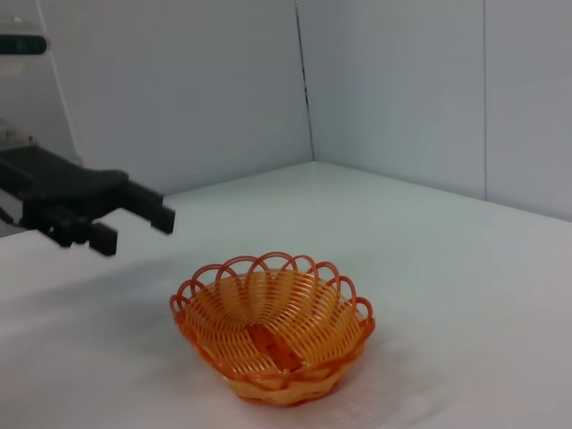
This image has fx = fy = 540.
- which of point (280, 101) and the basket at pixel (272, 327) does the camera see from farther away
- Point (280, 101).
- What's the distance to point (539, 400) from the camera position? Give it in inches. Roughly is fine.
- 12 inches.
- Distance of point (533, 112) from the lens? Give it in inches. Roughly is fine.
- 23 inches.
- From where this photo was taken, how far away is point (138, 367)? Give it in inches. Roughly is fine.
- 16 inches.
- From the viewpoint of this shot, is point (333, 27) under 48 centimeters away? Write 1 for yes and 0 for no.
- 0
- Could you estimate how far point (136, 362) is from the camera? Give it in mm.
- 406 millimeters.
